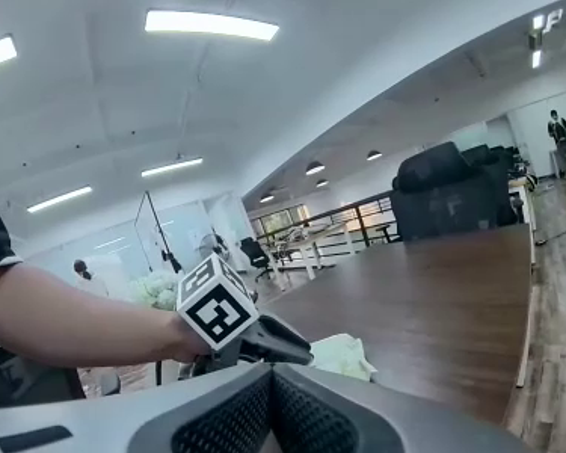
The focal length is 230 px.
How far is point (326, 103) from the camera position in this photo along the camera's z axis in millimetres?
3171

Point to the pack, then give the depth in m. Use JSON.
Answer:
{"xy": [343, 357], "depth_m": 0.309}

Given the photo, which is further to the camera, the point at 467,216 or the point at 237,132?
the point at 237,132

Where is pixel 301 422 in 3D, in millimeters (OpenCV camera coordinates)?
(8, 79, 73)

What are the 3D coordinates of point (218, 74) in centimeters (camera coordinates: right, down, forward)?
(-103.6, -251.0, 337.7)

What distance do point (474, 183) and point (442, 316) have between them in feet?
2.360

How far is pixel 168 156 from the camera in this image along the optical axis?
485.9 cm

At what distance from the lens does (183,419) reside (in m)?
0.049

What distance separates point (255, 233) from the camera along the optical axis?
5.721m

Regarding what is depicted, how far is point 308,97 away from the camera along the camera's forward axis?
3373 mm

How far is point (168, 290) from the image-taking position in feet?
1.558

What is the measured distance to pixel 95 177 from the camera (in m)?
4.034

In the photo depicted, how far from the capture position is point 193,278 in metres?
0.255

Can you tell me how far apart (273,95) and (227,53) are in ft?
3.765

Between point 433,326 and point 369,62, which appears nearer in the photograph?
point 433,326

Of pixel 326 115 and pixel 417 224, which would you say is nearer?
pixel 417 224

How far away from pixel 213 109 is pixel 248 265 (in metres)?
3.537

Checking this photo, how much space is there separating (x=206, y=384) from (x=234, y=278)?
18.9cm
